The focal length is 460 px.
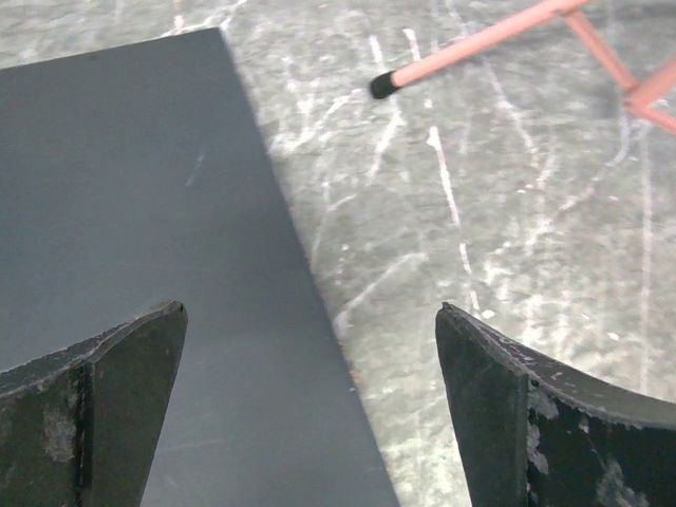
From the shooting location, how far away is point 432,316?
1.199 feet

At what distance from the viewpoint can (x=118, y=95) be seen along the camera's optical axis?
333 mm

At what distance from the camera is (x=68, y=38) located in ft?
1.28

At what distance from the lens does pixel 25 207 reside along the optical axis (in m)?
0.30

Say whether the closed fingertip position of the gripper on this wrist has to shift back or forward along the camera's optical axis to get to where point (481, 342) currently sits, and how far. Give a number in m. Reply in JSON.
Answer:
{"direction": "back", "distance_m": 0.043}

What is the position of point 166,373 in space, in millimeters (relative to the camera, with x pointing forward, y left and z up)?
(131, 50, -35)

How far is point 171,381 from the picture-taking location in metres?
0.13

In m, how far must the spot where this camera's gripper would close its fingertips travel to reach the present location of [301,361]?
0.16

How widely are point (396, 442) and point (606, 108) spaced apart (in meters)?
0.39

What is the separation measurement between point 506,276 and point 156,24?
0.38 meters

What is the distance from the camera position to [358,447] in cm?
28.5

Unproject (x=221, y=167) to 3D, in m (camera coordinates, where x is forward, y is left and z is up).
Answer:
(0.328, 0.085, 0.062)

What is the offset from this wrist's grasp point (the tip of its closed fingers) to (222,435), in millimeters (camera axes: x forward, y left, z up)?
(126, 61, -93)

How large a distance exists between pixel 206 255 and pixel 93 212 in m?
0.08

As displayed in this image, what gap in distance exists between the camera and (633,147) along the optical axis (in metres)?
0.45

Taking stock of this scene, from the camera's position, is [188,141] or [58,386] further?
[188,141]

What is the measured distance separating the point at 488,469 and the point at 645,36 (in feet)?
1.91

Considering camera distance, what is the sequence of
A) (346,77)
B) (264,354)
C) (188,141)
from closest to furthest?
(264,354) < (188,141) < (346,77)

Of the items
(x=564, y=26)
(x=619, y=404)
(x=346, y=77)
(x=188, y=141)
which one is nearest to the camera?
(x=619, y=404)

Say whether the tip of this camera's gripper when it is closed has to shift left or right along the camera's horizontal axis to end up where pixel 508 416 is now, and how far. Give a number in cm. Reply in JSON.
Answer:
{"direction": "right", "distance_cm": 4.3}

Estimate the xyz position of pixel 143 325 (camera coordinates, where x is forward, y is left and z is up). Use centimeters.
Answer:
(11.5, 5.0, -1.8)

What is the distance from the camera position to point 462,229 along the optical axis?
0.39 metres

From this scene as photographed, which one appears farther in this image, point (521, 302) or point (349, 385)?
point (521, 302)

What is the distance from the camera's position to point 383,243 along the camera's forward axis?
37.9cm

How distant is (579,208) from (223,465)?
0.37m

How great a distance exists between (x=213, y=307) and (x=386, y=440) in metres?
0.16

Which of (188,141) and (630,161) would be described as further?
(630,161)
